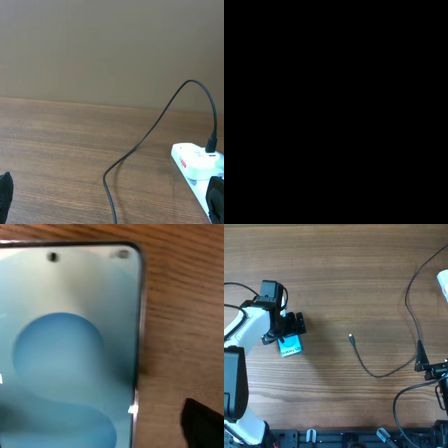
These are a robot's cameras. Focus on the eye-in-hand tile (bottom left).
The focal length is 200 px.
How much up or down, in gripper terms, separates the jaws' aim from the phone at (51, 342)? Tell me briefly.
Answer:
3.2 cm up.
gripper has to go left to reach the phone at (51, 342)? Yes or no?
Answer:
Yes
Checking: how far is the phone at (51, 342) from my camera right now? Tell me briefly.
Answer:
About 8.7 cm.
